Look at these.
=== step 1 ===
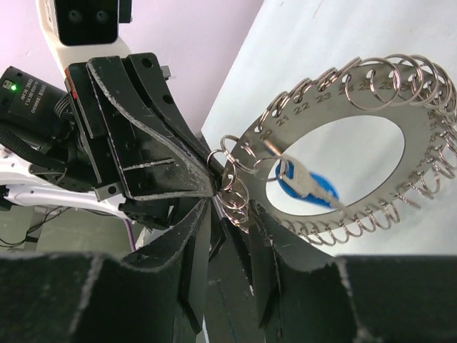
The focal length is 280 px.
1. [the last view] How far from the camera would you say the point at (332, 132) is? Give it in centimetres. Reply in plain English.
Around 32.3 centimetres.
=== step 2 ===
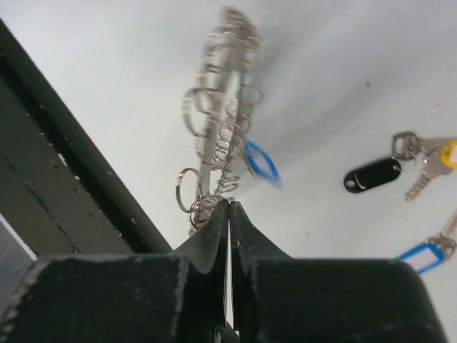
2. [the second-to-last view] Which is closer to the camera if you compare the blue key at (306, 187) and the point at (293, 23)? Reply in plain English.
The blue key at (306, 187), it seems.
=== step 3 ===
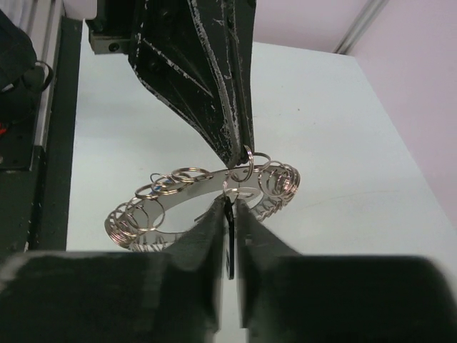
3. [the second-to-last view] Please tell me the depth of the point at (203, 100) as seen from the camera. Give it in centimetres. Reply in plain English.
Roughly 26.2 centimetres.
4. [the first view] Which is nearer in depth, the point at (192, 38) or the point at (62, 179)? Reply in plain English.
The point at (62, 179) is closer.
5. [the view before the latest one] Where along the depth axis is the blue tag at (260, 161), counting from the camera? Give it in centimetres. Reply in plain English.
I'd say 26.3 centimetres.
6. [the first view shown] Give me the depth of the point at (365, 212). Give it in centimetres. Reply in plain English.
The camera is 21.3 centimetres from the point at (365, 212).
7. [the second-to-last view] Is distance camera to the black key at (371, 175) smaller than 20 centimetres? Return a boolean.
False
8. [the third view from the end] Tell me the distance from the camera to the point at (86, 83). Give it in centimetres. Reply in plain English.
Around 18.4 centimetres.
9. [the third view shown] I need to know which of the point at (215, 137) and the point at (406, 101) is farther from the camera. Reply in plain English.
The point at (406, 101) is further away.
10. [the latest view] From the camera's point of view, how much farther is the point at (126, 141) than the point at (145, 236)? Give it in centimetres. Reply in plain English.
The point at (126, 141) is 27.9 centimetres farther back.
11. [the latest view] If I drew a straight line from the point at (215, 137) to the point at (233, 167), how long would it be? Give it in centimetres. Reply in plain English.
Close to 1.9 centimetres.
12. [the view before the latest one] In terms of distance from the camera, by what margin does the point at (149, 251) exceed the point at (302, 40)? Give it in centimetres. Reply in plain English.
Around 8.9 centimetres deeper.
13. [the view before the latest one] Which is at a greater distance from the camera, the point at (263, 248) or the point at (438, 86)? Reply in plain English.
Looks like the point at (438, 86).
